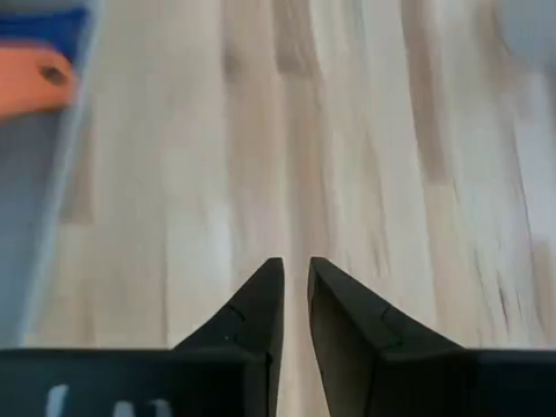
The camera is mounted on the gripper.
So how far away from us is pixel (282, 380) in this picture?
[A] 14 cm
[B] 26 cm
[B]
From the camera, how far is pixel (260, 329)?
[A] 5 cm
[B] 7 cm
[B]
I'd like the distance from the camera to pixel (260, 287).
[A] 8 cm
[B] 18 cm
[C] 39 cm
[A]
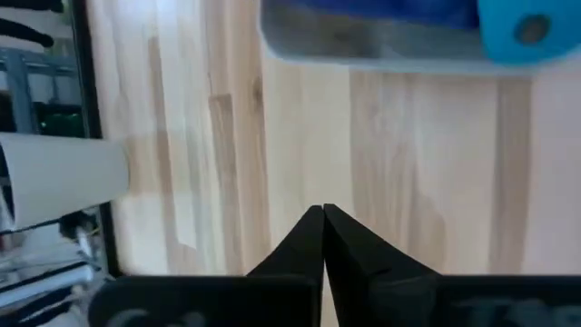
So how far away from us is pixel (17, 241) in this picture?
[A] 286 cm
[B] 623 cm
[A]
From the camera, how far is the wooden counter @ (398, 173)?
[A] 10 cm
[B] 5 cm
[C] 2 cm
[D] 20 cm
[D]
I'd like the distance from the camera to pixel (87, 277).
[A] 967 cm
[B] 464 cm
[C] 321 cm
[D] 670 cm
[C]
